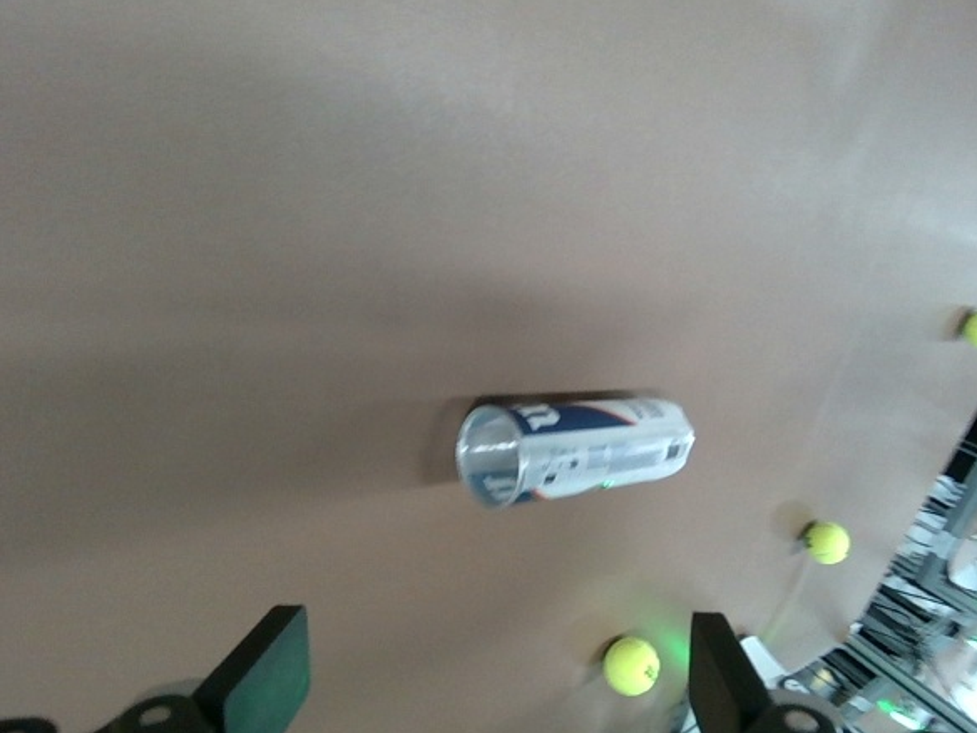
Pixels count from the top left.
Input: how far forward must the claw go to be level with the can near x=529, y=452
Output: The can near x=529, y=452 is 29.3 cm ahead.
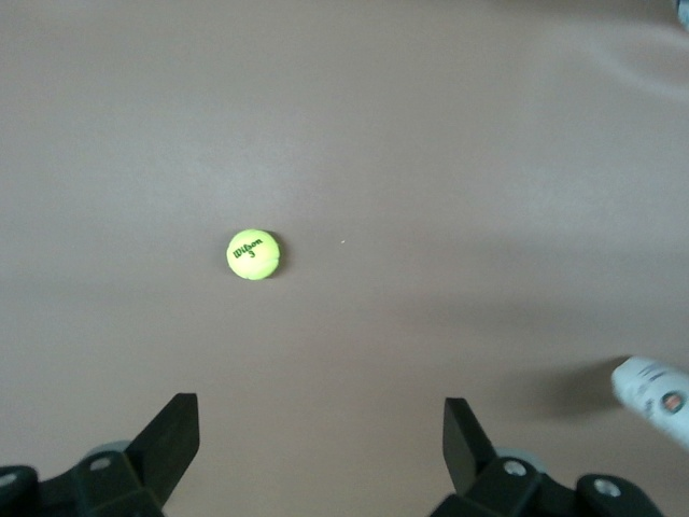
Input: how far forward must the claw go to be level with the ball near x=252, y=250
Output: The ball near x=252, y=250 is 38.4 cm ahead.
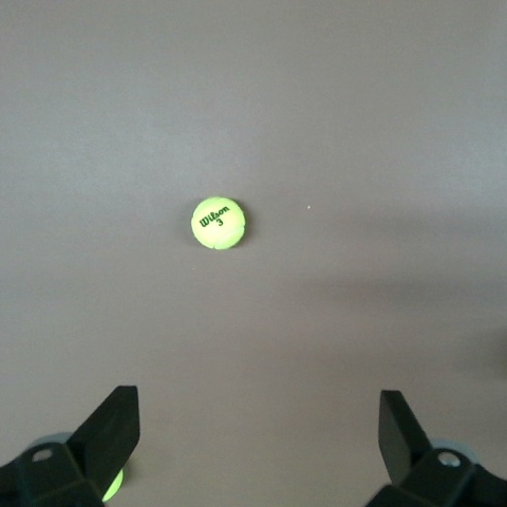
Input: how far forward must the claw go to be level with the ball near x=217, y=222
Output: The ball near x=217, y=222 is 35.5 cm ahead.
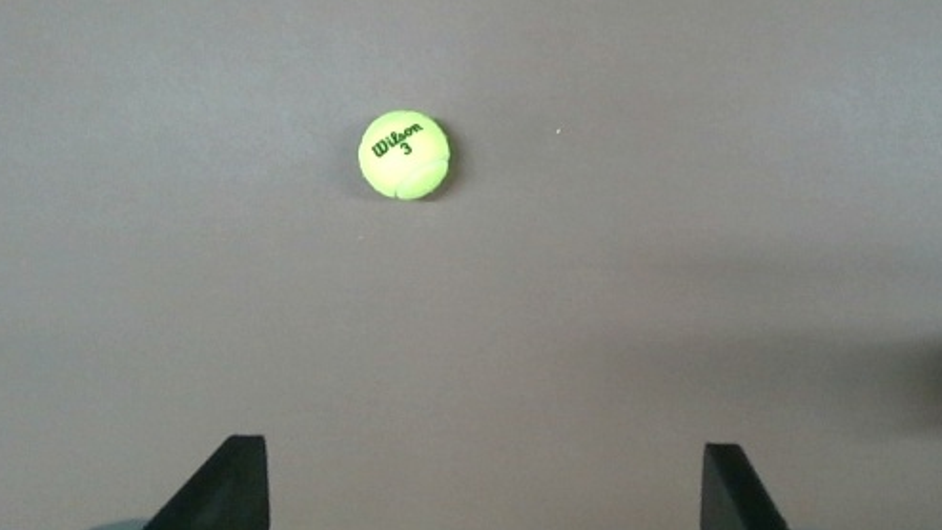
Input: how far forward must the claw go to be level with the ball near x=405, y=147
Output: The ball near x=405, y=147 is 39.0 cm ahead.
